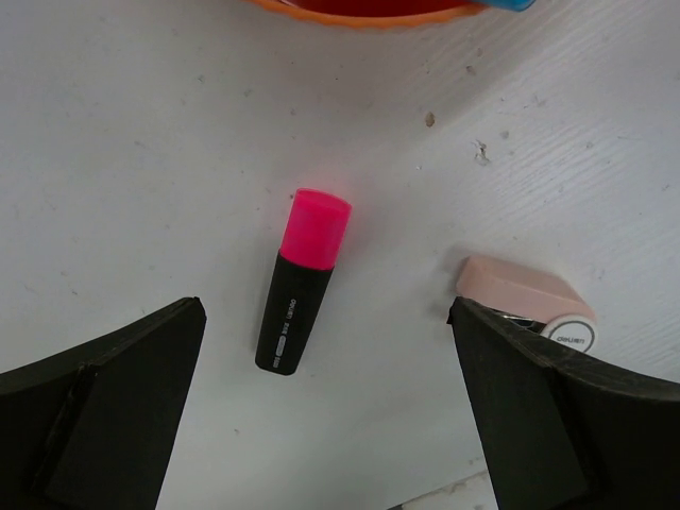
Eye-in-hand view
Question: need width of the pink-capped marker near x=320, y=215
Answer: Approximately 26 mm.

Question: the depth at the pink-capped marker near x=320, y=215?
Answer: Approximately 181 mm.

